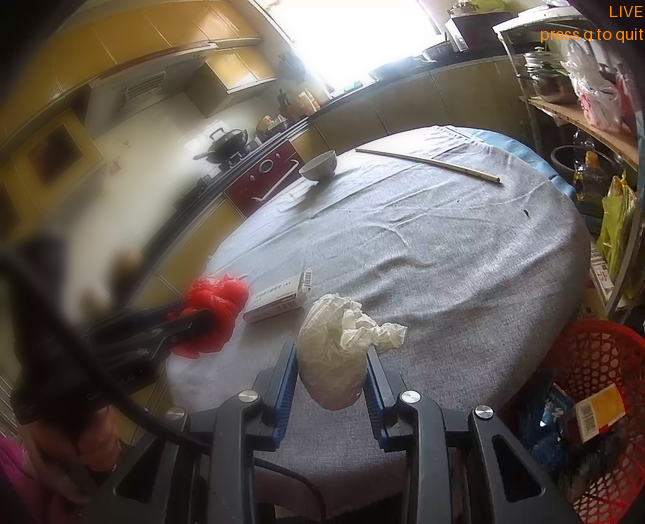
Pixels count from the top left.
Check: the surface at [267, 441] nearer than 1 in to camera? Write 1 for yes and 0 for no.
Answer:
0
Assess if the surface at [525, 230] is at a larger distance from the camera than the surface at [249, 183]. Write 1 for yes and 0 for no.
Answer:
0
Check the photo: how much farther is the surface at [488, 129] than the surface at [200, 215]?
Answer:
roughly 8.1 in
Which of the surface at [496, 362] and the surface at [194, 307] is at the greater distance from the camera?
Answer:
the surface at [194, 307]
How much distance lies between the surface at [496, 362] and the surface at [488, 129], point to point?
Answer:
roughly 61.4 in
